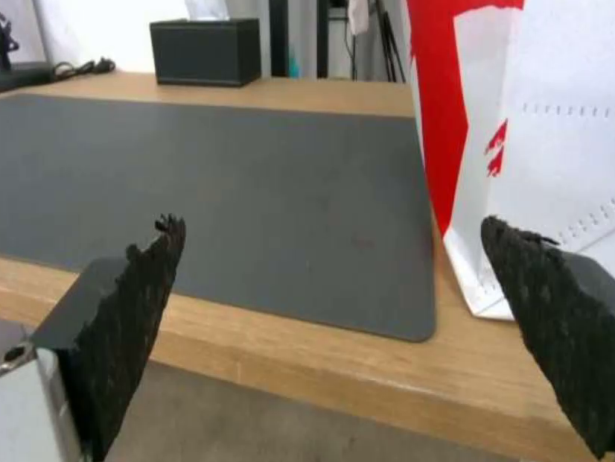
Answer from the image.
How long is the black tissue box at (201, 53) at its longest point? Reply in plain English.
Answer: I'd guess 9.0in.
